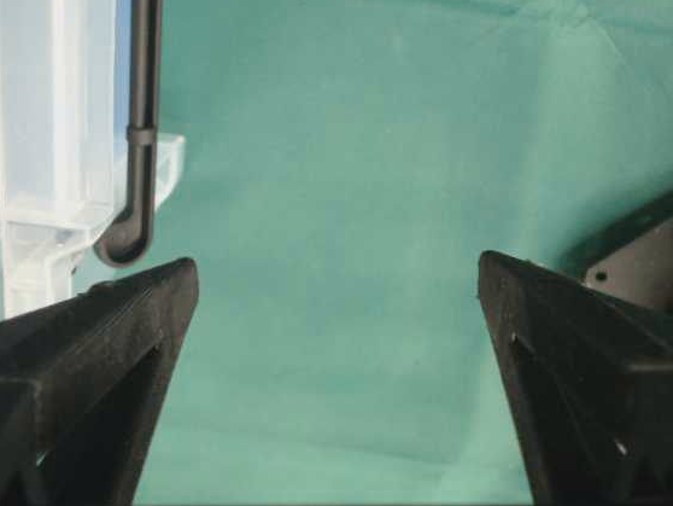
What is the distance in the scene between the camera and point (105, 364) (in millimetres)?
115

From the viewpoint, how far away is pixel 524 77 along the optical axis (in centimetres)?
34.3

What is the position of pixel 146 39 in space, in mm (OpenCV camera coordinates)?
(-60, -67, 247)

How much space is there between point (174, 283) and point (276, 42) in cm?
22.1

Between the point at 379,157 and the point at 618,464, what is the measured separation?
265 millimetres

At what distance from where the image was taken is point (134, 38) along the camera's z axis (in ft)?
0.81

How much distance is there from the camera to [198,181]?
1.226 feet

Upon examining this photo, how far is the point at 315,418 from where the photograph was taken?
16.76 inches

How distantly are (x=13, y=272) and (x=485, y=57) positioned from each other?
0.22 metres

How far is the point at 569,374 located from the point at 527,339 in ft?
0.06

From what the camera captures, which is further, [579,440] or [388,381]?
[388,381]

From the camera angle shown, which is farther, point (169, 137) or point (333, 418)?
point (333, 418)

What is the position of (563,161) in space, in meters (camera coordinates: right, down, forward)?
(0.104, -0.042, 0.358)

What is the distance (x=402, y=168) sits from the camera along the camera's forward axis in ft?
1.20

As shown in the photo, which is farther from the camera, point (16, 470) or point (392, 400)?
point (392, 400)

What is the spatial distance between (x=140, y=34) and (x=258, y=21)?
0.344ft

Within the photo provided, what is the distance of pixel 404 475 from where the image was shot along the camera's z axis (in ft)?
1.43

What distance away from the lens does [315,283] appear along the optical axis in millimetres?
392

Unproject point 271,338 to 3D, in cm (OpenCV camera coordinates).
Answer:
(-3.3, 4.4, 40.7)

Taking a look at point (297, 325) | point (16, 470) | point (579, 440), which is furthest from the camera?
point (297, 325)

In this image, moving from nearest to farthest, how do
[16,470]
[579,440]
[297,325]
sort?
1. [16,470]
2. [579,440]
3. [297,325]

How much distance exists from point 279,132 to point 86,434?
0.829 ft

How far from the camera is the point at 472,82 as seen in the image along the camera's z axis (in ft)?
1.13
